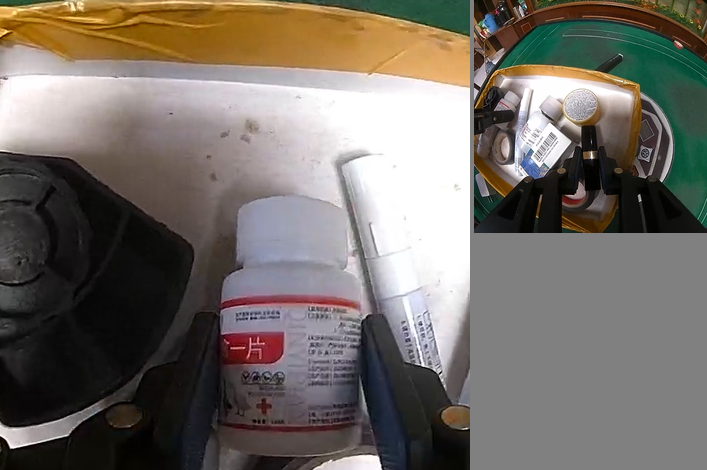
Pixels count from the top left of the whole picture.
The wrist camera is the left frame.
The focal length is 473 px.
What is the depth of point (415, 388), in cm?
8.4
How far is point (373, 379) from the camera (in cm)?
9.7
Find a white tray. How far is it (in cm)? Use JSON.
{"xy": [158, 112], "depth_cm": 13.5}
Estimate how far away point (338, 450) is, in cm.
9.7
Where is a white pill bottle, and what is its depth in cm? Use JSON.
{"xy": [291, 328], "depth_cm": 10.0}
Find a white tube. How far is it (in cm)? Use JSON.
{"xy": [389, 258], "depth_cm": 14.2}
